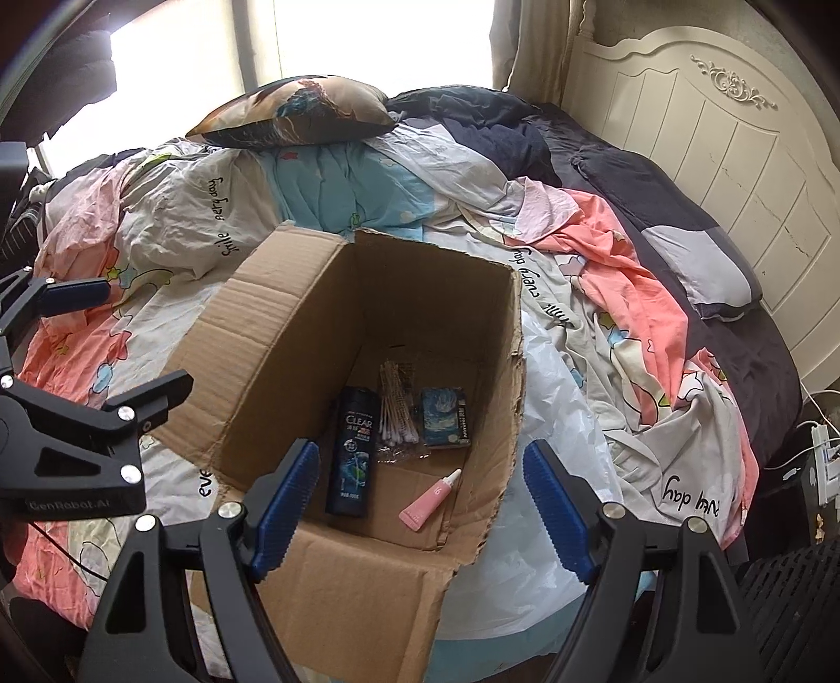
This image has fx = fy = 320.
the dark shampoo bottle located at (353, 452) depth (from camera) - 29 centimetres
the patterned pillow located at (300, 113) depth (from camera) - 41 centimetres
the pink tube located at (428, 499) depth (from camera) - 29 centimetres
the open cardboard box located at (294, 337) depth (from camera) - 24 centimetres
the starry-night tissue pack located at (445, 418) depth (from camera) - 32 centimetres
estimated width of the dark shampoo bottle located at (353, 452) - 4 centimetres
